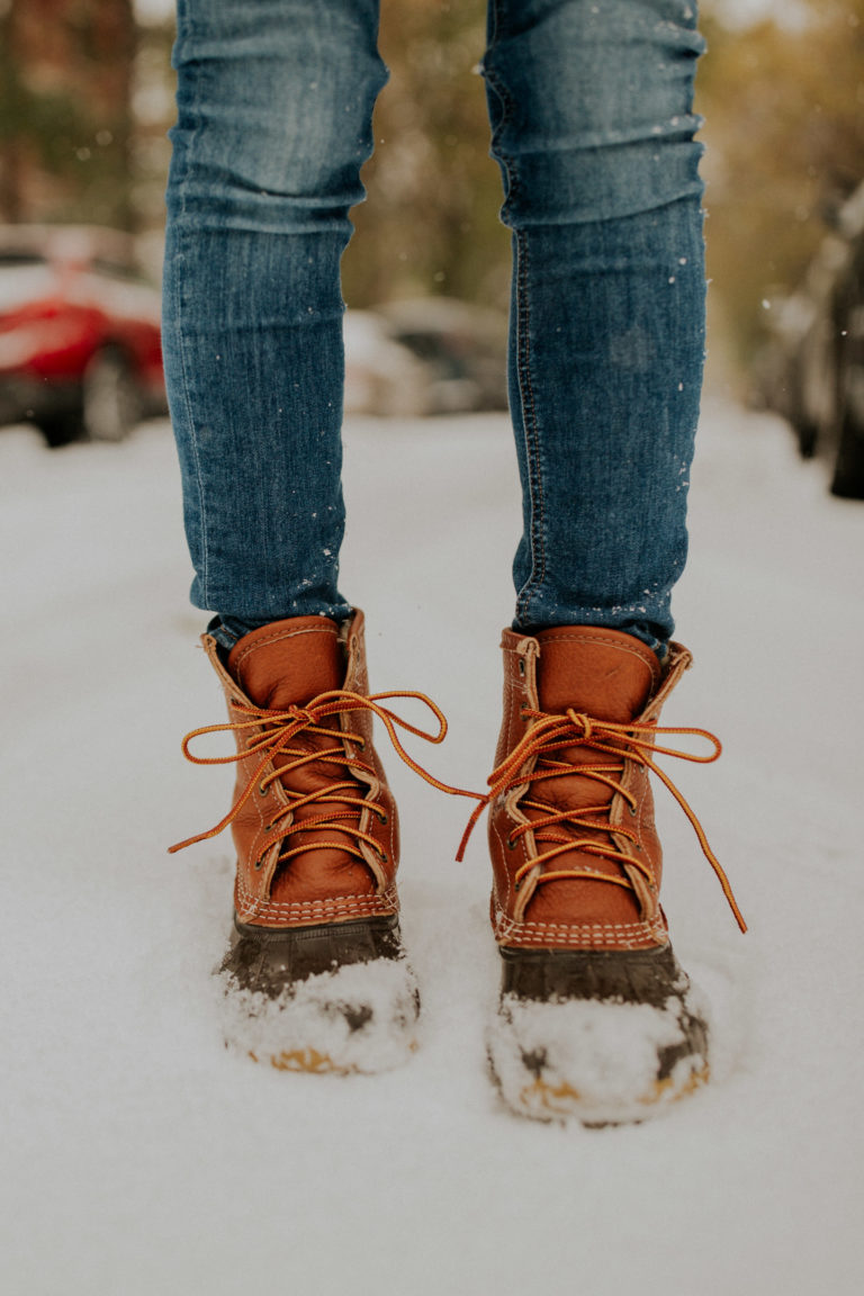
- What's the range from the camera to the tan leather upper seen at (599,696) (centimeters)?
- 68.1 cm
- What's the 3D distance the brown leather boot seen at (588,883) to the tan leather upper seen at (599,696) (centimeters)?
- 9.8 cm
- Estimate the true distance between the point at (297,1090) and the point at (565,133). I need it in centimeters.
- 48.0 cm
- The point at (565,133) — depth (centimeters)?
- 64.1 cm
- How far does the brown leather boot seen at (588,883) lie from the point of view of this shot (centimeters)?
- 64.7 cm
